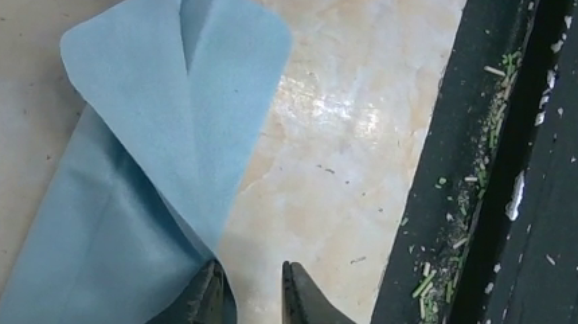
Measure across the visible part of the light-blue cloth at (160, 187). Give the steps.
Physical span ~ 5.1 cm
Edges: (64, 151), (227, 212)
Apparent span = sqrt((227 - 64)**2 + (212 - 151)**2) = 174 px
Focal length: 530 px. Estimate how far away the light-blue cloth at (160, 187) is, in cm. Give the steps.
Depth = focal length * physical span / apparent span = 530 * 5.1 / 174 = 15.5 cm
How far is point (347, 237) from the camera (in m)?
0.178
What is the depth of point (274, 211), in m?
0.171
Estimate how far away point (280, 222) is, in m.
0.171
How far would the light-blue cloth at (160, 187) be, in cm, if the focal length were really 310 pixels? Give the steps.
Depth = focal length * physical span / apparent span = 310 * 5.1 / 174 = 9.1 cm
